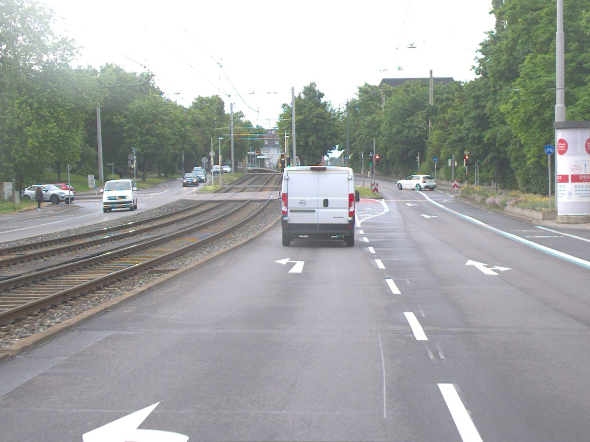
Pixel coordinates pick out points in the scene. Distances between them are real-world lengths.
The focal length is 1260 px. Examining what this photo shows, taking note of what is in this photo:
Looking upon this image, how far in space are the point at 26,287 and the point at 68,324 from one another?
7.52 meters

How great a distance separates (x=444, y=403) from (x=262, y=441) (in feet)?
6.84

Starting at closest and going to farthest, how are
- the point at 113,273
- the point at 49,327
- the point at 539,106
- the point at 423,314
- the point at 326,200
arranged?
1. the point at 49,327
2. the point at 423,314
3. the point at 113,273
4. the point at 326,200
5. the point at 539,106

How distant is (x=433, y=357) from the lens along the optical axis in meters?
12.2

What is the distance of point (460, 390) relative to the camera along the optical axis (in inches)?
398

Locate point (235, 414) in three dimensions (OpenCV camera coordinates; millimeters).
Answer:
(-423, 1359, 8934)

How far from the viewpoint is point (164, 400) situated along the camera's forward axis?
9462mm

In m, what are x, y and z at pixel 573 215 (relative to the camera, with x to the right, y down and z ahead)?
(11.51, -0.24, 52.16)

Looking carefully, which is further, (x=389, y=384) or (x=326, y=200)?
(x=326, y=200)

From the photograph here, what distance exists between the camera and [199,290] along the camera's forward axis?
780 inches

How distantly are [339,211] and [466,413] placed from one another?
24920 millimetres

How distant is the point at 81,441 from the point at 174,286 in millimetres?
12698

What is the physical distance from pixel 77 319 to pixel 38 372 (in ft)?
11.9

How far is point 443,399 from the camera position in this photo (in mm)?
9654

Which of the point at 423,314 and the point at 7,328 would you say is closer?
the point at 7,328

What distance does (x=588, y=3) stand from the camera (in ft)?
219

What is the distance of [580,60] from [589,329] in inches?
2106

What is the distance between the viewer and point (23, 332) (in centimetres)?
1427

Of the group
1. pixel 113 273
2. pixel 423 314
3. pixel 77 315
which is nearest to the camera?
pixel 77 315

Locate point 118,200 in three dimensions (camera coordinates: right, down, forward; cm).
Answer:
(-1092, -125, 7816)

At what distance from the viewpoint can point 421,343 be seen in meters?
13.2

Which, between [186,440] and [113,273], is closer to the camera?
[186,440]

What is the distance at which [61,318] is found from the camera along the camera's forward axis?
14.5 m
